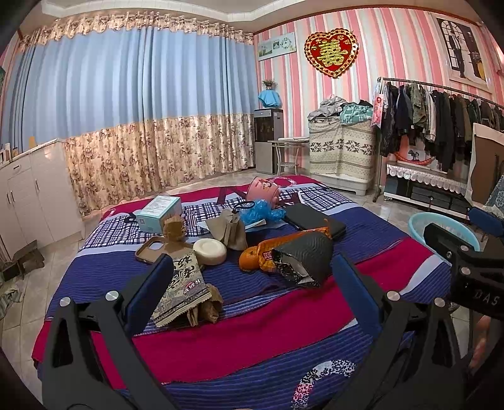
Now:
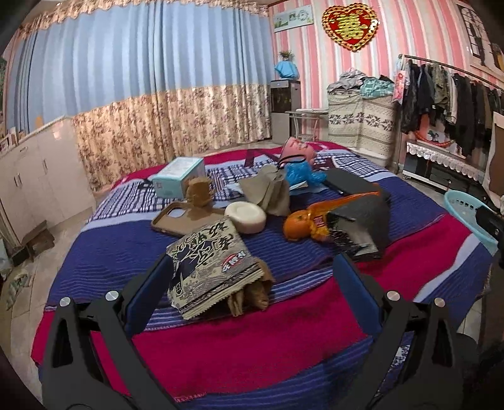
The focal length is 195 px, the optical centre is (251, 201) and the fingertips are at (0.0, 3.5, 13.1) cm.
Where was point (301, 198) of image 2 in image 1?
[260, 233]
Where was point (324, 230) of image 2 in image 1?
[271, 262]
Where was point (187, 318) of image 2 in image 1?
[159, 326]
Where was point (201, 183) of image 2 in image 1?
[175, 223]
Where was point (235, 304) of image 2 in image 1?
[192, 317]
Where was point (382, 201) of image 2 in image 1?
[328, 236]
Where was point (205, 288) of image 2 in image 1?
[171, 304]
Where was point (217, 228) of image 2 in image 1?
[184, 261]
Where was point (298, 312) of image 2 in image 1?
[241, 327]
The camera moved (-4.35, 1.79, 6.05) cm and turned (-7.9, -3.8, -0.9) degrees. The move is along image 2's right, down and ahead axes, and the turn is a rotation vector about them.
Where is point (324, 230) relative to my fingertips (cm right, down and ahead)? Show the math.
Same point in image 1: (271, 262)
Lens distortion: too large to triangulate
Depth ≈ 22.8 cm
Right of the camera ≈ 9.0 cm
Down from the camera ≈ 3.6 cm
Offset = (right, down, depth) - fingertips = (9.0, 3.6, 22.8) - (0.0, 3.5, 13.1) = (9.0, 0.1, 9.7) cm
Between the fingers? no
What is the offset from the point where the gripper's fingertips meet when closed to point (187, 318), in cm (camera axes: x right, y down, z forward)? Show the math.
Same point in image 1: (159, 326)
Lens distortion: too large to triangulate
Depth ≈ 14.5 cm
Right of the camera ≈ -5.8 cm
Down from the camera ≈ 10.5 cm
Offset = (right, down, depth) - fingertips = (-5.8, 10.5, 14.5) - (0.0, 3.5, 13.1) = (-5.8, 7.0, 1.4) cm
Between the fingers? no
